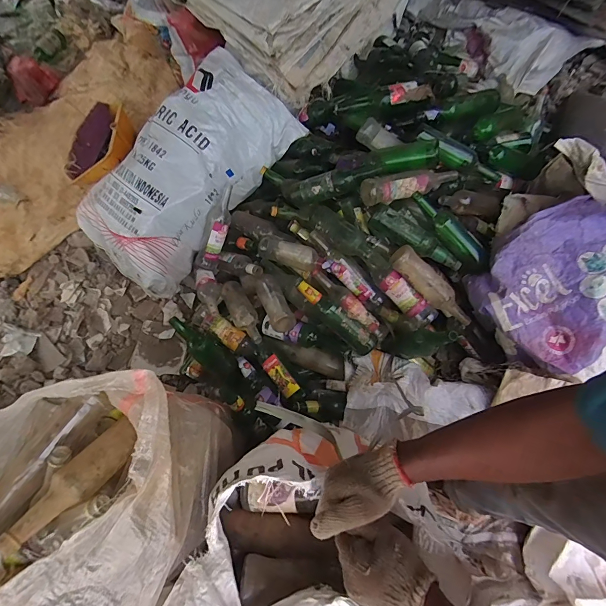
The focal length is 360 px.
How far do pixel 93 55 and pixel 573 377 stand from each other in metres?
2.045

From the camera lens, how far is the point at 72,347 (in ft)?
3.837

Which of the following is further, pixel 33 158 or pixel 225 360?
pixel 33 158

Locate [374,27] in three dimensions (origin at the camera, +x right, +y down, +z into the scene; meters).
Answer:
(0.236, -0.914, 1.188)

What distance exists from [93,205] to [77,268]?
286 millimetres

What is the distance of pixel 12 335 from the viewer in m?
1.166

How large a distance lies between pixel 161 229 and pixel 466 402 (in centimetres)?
95.5

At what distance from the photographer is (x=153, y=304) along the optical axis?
1215mm

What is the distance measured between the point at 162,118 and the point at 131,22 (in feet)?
2.376

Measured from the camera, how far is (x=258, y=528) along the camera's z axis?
0.587m

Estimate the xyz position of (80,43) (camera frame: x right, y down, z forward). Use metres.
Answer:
(-0.945, -1.100, 1.522)

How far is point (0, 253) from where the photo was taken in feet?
4.035

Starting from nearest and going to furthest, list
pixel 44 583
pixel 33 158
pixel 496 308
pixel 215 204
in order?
pixel 44 583, pixel 496 308, pixel 215 204, pixel 33 158

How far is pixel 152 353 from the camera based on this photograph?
1.160 metres

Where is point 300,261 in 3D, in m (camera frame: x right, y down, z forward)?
(-0.007, -0.120, 1.037)

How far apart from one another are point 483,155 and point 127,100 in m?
1.329

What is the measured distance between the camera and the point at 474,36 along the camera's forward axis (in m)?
1.387

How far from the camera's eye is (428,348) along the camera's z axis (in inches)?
35.39

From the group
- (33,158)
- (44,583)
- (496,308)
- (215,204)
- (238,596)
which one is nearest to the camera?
(44,583)

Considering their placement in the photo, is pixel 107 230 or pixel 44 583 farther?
pixel 107 230

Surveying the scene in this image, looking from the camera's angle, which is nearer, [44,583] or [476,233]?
[44,583]

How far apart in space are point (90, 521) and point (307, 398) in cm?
61.9

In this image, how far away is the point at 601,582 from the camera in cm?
83.0
